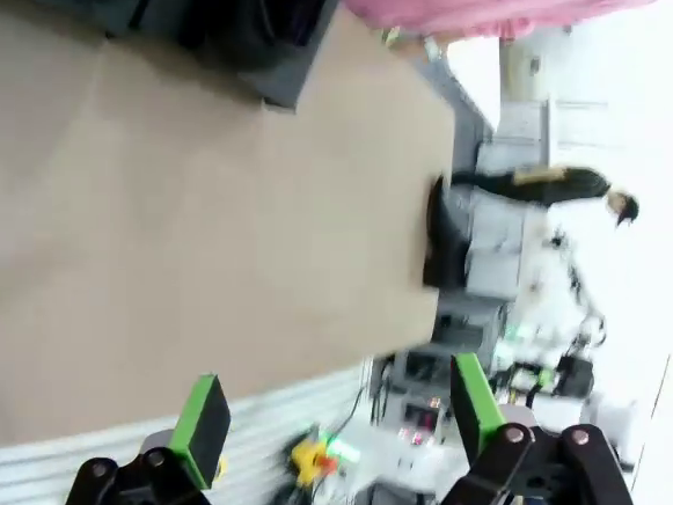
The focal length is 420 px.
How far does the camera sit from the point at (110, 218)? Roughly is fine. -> Maybe 36 cm.
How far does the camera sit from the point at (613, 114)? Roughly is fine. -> Depth: 341 cm.
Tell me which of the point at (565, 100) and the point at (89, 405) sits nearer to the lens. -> Should be the point at (89, 405).
